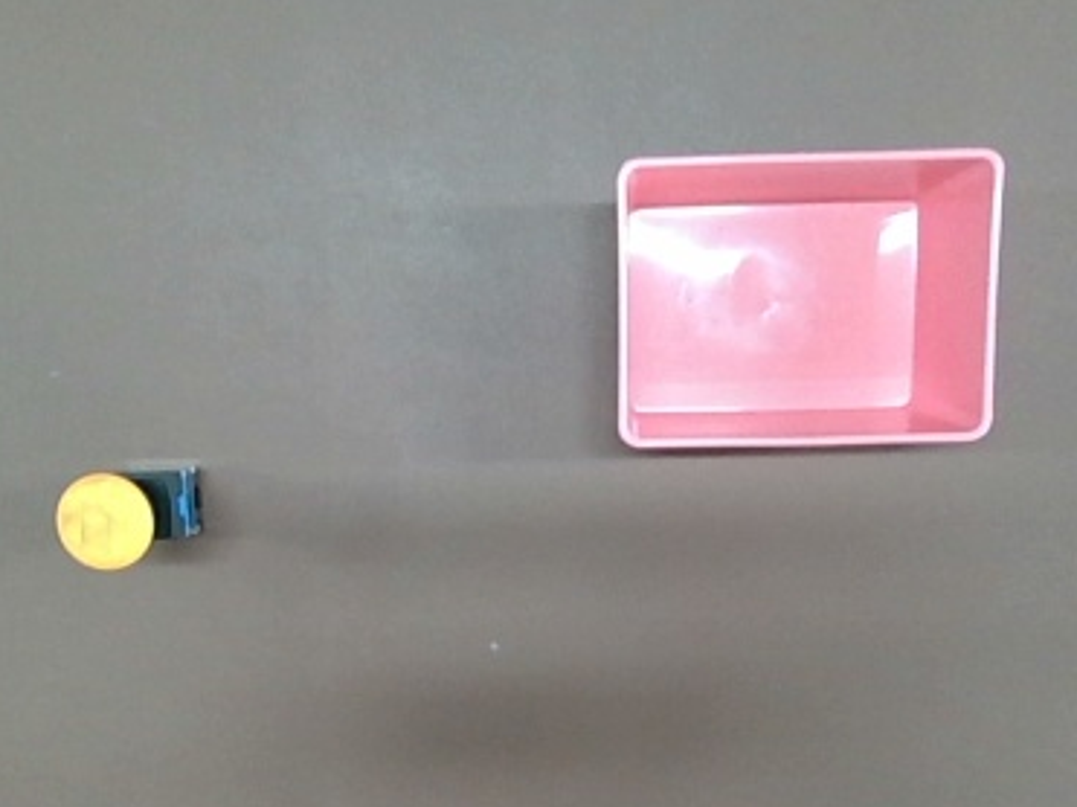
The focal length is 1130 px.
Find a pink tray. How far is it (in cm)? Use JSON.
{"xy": [805, 291], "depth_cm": 49.3}
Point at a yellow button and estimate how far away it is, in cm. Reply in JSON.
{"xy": [108, 523], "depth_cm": 43.9}
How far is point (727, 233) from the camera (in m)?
0.490
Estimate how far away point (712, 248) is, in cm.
49.1
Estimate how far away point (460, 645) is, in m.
0.527
